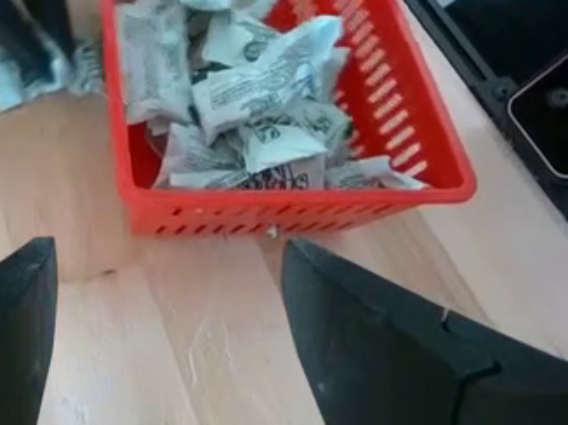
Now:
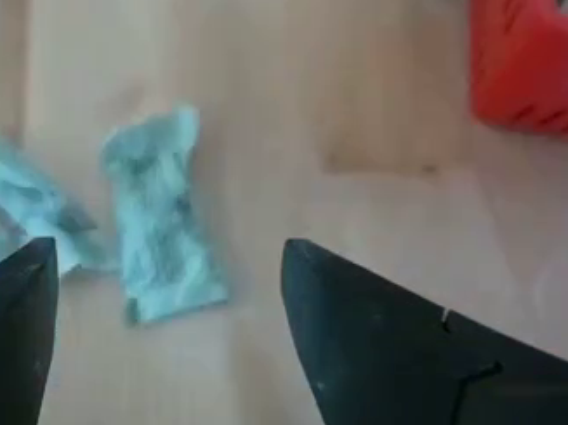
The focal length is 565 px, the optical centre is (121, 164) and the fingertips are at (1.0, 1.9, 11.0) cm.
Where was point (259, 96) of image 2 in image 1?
out of view
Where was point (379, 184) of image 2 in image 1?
[73, 291]
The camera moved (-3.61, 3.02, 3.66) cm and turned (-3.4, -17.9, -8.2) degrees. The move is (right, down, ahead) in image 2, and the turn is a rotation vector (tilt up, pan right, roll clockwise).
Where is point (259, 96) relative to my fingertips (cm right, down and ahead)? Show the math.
Same point in image 1: out of view, so can't triangulate
Depth ~ 17.6 cm
Right of the camera = (x - centre x) * depth / focal length = (259 - 121) * 17.6 / 565 = 4.3 cm
Down from the camera = (y - centre y) * depth / focal length = (96 - 164) * 17.6 / 565 = -2.1 cm
From the fingertips = (right, down, depth) - fingertips = (4.3, -2.1, 17.6) - (1.0, 1.9, 11.0) = (3.3, -4.0, 6.6) cm
Between the fingers? no
